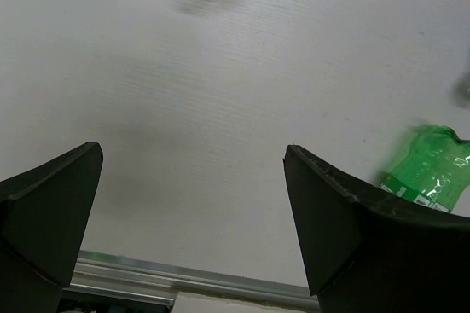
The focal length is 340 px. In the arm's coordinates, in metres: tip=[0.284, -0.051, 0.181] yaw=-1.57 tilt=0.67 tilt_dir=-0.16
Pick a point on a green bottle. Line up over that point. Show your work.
Green bottle: at (442, 164)
Where the gripper would land: (176, 92)
Error right in the picture ≈ 0.242 m
Error up in the picture ≈ -0.063 m
Picture right, in the arm's axes = (cos(yaw), sin(yaw)) = (cos(-1.57), sin(-1.57)) = (0.001, -1.000)
Picture up, in the arm's axes = (-sin(yaw), cos(yaw)) = (1.000, 0.001)
Move = error right × picture right + error up × picture up = 0.242 × (0.001, -1.000) + (-0.063) × (1.000, 0.001) = (-0.063, -0.242) m
Goal = tip + move = (0.284, -0.051) + (-0.063, -0.242) = (0.221, -0.293) m
Length of the move = √((-0.063)² + (-0.242)²) = 0.250 m
Already lined up (within 0.02 m)? 0.250 ≥ 0.02, so no
